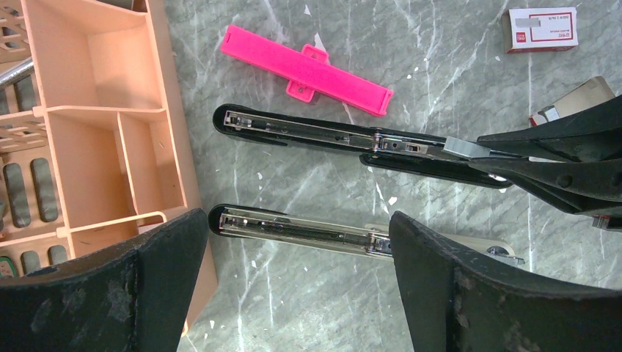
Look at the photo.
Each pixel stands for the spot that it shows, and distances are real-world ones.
distance from the point at (x=326, y=169) to the point at (x=546, y=19) is roughly 10.2 in
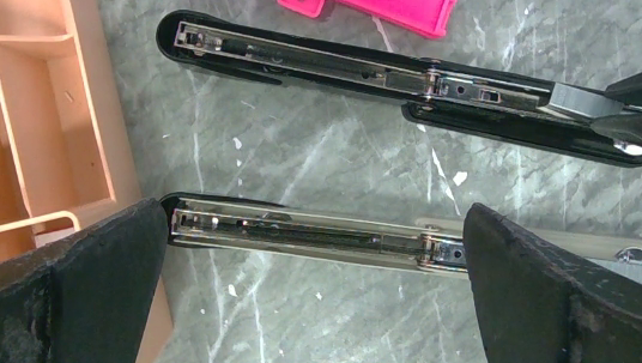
distance from the point at (x=624, y=210) to the point at (x=589, y=307) is roughly 10.6 in
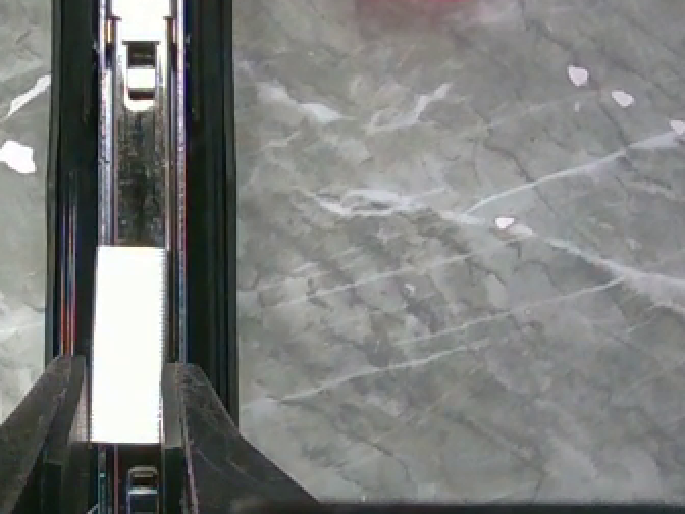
distance from the point at (x=484, y=45) to the point at (x=261, y=286) is roughly 2.8 in
